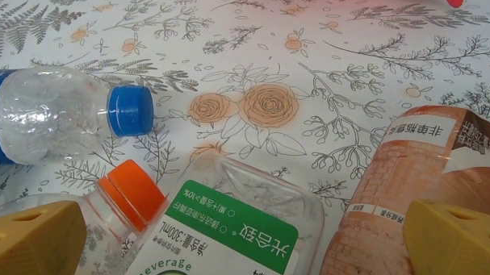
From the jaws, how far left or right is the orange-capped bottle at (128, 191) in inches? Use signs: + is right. -1.9
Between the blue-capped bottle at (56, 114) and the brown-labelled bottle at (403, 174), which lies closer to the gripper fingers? brown-labelled bottle
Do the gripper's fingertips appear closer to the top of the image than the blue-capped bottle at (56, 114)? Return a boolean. False
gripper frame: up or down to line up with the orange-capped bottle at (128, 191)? down
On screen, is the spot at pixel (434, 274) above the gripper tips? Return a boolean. False
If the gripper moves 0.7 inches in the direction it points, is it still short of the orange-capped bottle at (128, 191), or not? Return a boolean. True
